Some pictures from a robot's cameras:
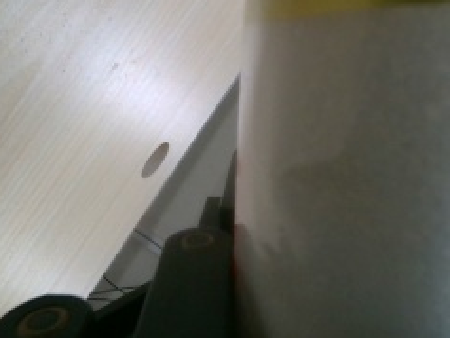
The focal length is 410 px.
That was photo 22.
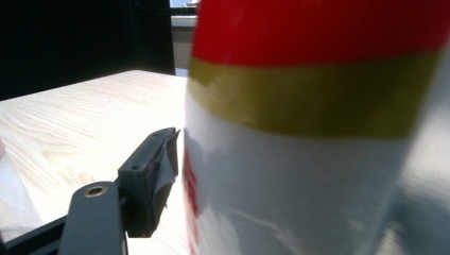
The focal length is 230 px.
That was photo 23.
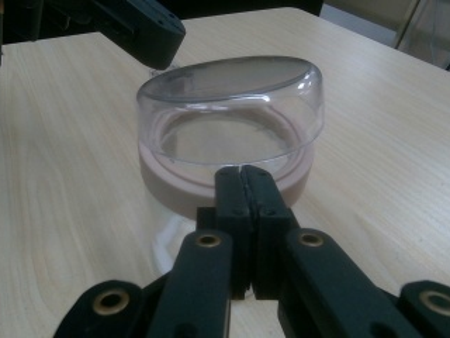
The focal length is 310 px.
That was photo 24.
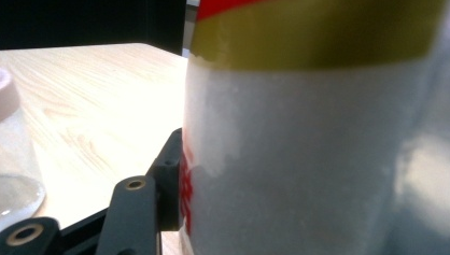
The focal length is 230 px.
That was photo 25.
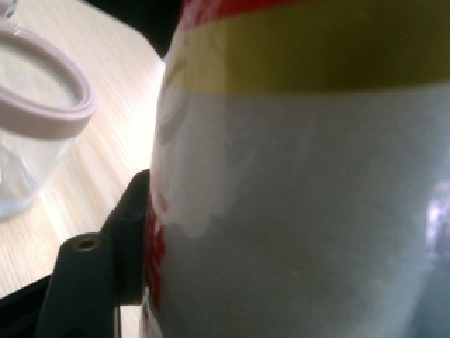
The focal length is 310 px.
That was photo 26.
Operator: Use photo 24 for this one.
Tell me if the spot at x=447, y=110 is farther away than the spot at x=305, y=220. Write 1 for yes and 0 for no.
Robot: 1
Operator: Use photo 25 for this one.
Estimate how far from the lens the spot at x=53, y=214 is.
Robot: Roughly 167 millimeters
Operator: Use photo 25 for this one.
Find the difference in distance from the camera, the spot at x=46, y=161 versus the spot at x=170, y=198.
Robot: Roughly 132 millimeters
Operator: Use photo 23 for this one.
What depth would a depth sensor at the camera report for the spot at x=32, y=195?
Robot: Roughly 213 millimeters
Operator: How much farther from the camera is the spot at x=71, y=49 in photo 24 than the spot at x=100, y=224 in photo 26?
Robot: 169 millimeters
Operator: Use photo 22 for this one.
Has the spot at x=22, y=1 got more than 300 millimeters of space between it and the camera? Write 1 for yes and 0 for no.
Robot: 0
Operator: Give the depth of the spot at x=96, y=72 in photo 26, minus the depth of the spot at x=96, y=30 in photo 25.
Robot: -578 millimeters
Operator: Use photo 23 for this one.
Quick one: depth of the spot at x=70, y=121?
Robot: Roughly 364 millimeters
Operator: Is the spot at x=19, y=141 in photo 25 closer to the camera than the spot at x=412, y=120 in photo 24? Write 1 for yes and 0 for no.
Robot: 1
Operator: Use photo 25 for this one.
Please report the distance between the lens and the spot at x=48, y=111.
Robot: Roughly 289 millimeters
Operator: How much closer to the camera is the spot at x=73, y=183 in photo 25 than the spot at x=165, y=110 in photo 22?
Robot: 251 millimeters
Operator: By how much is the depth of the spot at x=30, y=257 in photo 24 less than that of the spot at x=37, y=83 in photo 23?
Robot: 642 millimeters
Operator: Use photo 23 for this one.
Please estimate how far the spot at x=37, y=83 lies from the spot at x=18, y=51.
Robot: Roughly 116 millimeters
